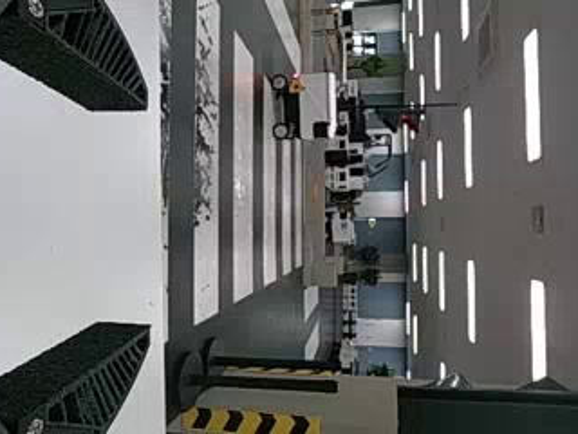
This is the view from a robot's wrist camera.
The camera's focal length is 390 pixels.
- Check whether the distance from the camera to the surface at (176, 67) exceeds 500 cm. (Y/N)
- N
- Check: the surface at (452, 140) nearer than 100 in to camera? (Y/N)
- N
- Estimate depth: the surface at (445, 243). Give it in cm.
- approx. 793.3 cm
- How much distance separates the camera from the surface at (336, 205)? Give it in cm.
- approx. 975.0 cm
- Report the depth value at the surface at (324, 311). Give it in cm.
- approx. 951.1 cm
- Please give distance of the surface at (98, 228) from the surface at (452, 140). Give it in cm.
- approx. 754.6 cm
